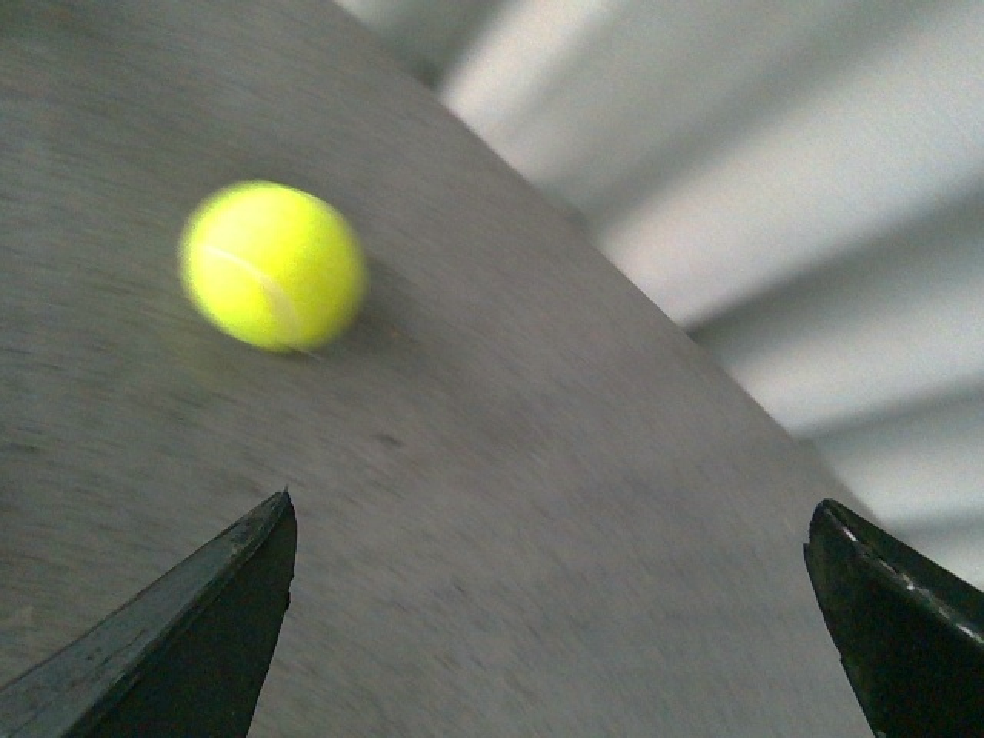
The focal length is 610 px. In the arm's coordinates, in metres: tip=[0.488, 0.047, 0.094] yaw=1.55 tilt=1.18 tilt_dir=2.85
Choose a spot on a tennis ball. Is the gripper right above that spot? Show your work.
Tennis ball: at (271, 257)
Spot straight below the gripper: (237, 658)
Gap right in the image ≈ -0.036 m, ignoring height (the point only appears right of the landing spot because of the viewpoint)
Gap up in the image ≈ 0.134 m
Image right, in the arm's axes = (cos(yaw), sin(yaw)) = (cos(1.55), sin(1.55)) = (0.021, 1.000)
Image up, in the arm's axes = (-sin(yaw), cos(yaw)) = (-1.000, 0.021)
Move = gap right × image right + gap up × image up = -0.036 × (0.021, 1.000) + 0.134 × (-1.000, 0.021) = (-0.135, -0.033) m
Target = tip + move = (0.488, 0.047) + (-0.135, -0.033) = (0.353, 0.014) m
Distance to move = √((-0.135)² + (-0.033)²) = 0.139 m
Lined up (within 0.02 m)? 0.139 ≥ 0.02, so no
